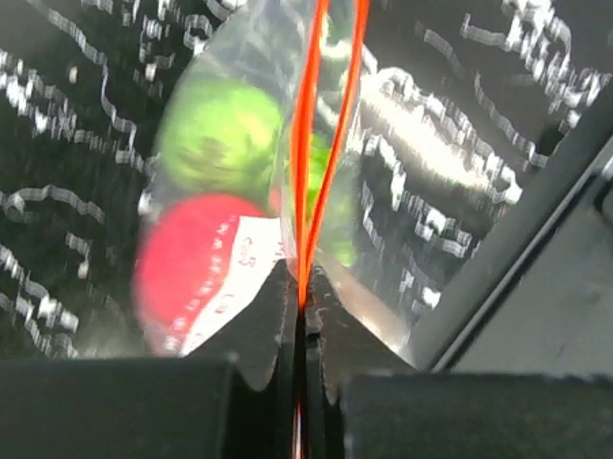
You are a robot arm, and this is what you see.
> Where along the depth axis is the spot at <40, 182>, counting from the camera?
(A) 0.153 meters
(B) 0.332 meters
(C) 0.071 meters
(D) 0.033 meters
(B) 0.332 meters
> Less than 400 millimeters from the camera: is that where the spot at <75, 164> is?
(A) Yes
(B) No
(A) Yes
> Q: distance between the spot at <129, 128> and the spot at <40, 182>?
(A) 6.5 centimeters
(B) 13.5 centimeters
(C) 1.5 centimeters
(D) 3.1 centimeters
(A) 6.5 centimeters
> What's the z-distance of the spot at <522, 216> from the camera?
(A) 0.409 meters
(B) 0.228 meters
(A) 0.409 meters
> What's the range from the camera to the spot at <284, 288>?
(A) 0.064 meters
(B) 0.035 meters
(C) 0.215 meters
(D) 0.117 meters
(D) 0.117 meters
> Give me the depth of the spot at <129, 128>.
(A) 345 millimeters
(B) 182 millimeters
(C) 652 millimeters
(A) 345 millimeters
